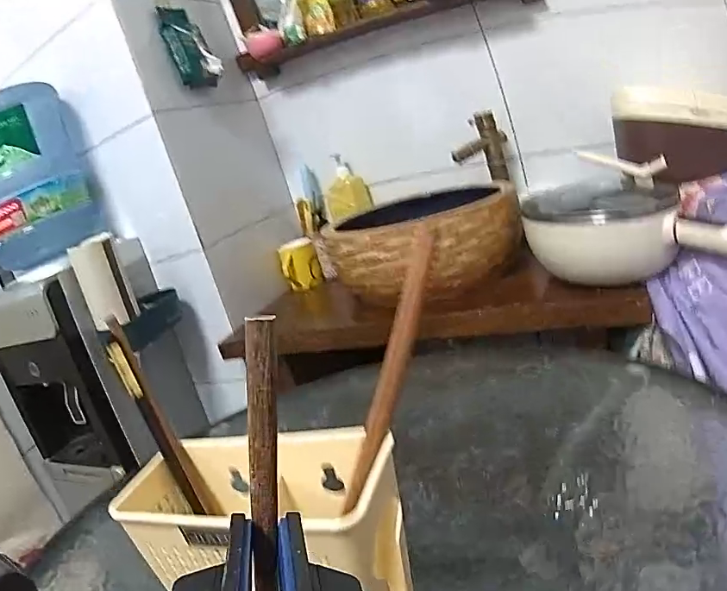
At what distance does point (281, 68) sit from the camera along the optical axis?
1.267 meters

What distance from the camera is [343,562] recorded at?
0.673 ft

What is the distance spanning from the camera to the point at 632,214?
0.709 m

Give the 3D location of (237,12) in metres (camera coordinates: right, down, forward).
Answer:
(-0.282, -0.747, 1.215)

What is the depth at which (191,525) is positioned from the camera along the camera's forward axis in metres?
0.223

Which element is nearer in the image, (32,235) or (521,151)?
(32,235)

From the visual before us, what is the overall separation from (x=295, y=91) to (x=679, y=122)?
893 millimetres

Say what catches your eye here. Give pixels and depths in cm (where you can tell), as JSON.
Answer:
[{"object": "basket", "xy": [312, 537]}, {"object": "brown chopstick", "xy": [262, 422], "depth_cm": 10.9}]

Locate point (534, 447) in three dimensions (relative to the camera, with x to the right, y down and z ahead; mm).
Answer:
(164, 134, 467)

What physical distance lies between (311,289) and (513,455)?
826mm

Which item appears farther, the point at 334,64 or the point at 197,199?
the point at 334,64

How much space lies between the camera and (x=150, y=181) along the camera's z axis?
102.7cm

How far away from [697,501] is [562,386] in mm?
232

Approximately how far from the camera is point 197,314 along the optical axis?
3.650 ft

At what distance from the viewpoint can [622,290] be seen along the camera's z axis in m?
0.765

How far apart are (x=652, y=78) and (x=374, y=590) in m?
1.177

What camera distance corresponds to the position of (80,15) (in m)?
0.919
